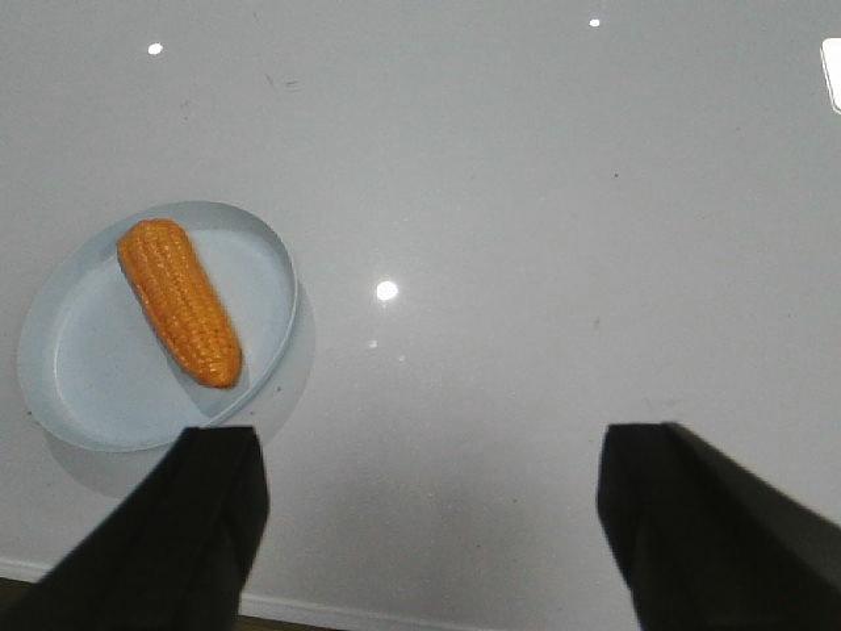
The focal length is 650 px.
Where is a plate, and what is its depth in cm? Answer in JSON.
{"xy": [103, 387], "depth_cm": 41.6}
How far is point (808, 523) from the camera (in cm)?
7.8
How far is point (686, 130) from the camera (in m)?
0.460
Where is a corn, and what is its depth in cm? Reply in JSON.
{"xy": [159, 259], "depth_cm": 40.8}
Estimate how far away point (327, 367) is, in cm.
40.4
